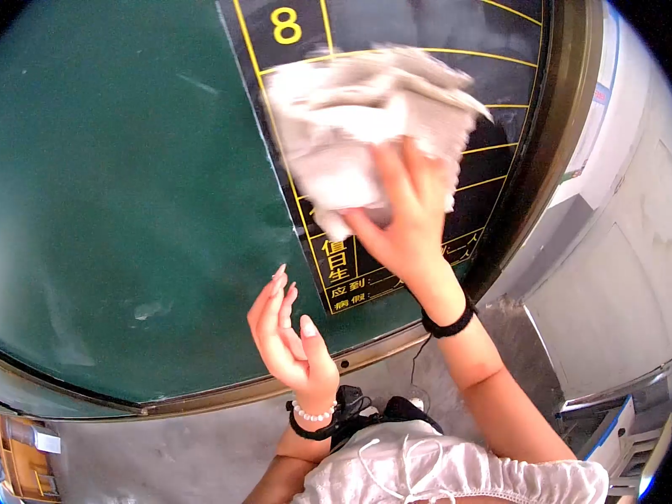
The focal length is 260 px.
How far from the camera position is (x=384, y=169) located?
18.5cm

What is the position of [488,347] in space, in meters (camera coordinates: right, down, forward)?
(0.214, 0.127, 0.296)

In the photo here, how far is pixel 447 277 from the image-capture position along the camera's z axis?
255 millimetres

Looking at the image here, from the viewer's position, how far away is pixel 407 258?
8.88 inches

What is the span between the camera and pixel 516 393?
24.0 centimetres

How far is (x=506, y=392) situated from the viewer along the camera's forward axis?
0.818 feet

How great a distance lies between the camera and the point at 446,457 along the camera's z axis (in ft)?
0.644

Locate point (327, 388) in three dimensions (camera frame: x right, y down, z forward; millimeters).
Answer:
(-7, 127, 219)

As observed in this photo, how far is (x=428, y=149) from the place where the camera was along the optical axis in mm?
174

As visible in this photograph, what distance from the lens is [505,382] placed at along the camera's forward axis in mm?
263

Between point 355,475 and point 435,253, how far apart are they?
0.247 m

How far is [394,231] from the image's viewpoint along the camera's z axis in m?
0.215

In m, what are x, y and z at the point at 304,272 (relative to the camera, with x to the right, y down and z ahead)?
(-0.037, 0.024, 0.300)
